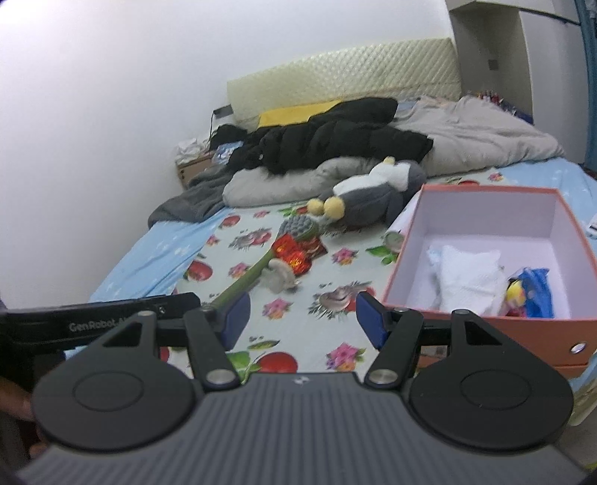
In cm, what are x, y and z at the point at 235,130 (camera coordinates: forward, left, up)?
(200.1, 52.4, 77.0)

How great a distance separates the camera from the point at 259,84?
193.3 cm

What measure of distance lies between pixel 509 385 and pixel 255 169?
1.097m

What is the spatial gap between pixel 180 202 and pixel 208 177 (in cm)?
22.2

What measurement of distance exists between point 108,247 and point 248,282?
125.1 centimetres

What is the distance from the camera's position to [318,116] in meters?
1.080

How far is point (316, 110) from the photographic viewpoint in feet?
6.131

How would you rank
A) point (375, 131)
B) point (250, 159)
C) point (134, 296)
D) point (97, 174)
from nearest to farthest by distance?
1. point (134, 296)
2. point (375, 131)
3. point (250, 159)
4. point (97, 174)

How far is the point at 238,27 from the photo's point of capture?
5.696 ft

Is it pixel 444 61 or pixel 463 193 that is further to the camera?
pixel 444 61

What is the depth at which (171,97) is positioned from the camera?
1.844 m

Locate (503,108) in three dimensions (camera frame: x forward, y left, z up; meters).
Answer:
(1.487, -1.468, 0.894)

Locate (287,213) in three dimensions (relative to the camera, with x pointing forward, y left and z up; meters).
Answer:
(0.828, 0.047, 0.052)

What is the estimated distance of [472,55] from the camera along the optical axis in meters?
1.540

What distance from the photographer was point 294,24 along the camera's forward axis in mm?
1707

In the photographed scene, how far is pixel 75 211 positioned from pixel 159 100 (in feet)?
3.582

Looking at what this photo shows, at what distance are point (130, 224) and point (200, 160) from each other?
73.4 centimetres

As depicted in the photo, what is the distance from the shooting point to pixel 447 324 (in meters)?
0.081

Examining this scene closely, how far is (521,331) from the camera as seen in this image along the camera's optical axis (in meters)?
0.213

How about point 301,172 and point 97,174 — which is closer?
point 301,172

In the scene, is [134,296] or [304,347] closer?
[304,347]

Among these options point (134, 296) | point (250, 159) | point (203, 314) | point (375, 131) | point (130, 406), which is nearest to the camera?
point (130, 406)

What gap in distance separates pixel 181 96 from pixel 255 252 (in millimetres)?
1951
